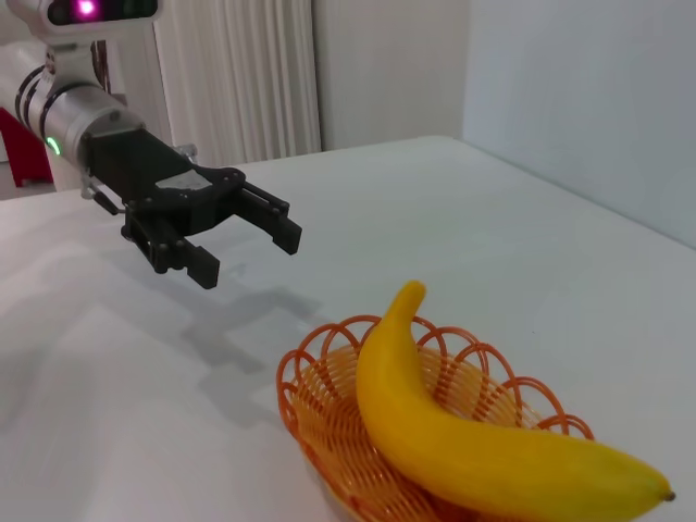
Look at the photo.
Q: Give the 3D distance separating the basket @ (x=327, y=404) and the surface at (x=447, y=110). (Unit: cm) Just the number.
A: 79.9
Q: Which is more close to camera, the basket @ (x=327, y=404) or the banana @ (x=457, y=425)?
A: banana
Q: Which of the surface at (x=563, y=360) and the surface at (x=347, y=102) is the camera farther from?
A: surface at (x=347, y=102)
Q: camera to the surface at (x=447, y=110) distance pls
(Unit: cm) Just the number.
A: 107.8
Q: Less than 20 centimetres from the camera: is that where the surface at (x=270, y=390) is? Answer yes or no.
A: no
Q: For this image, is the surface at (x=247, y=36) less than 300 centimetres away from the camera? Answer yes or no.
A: yes
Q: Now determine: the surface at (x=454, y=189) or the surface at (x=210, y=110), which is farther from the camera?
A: surface at (x=210, y=110)
